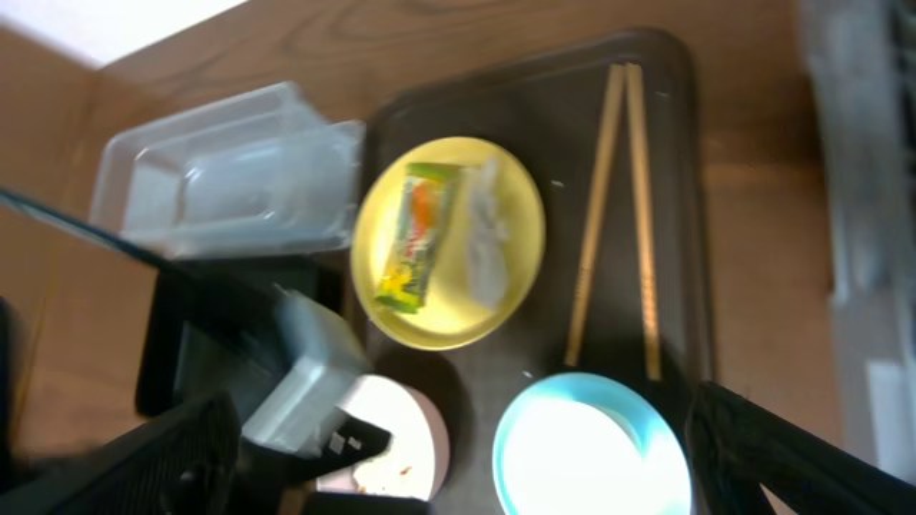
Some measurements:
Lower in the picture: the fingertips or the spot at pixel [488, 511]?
The spot at pixel [488, 511]
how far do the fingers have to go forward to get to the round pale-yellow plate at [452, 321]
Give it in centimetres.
Approx. 26.6 centimetres
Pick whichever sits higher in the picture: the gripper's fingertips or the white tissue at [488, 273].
The white tissue at [488, 273]
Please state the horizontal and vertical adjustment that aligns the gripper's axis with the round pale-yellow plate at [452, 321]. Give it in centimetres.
0.2 centimetres to the left, 14.4 centimetres down
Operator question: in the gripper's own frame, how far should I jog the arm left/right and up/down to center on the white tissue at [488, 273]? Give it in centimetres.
2.6 centimetres to the right, 9.5 centimetres down
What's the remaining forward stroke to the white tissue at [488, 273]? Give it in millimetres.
Approx. 257 millimetres
